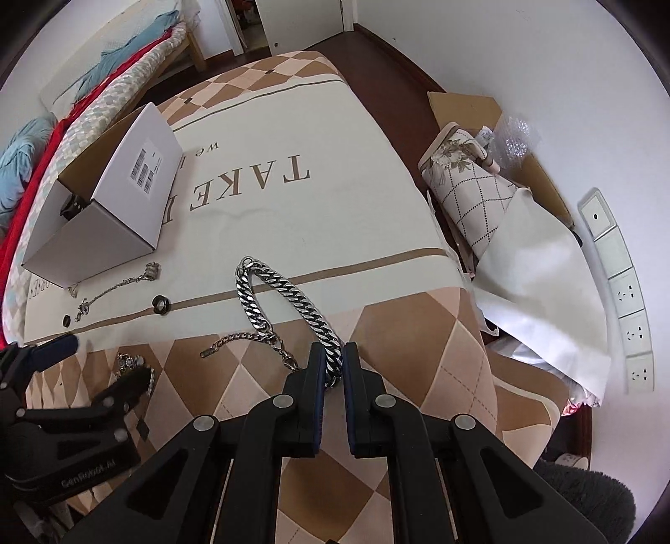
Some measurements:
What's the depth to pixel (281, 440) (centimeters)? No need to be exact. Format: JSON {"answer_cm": 6}
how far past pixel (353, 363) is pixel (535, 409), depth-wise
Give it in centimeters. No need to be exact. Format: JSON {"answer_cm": 3}
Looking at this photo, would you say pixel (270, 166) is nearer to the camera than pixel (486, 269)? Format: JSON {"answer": true}
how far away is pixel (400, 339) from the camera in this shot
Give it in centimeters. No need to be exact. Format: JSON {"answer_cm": 13}
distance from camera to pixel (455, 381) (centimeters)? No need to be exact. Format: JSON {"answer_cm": 12}
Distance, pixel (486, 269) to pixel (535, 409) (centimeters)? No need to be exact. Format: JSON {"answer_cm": 34}
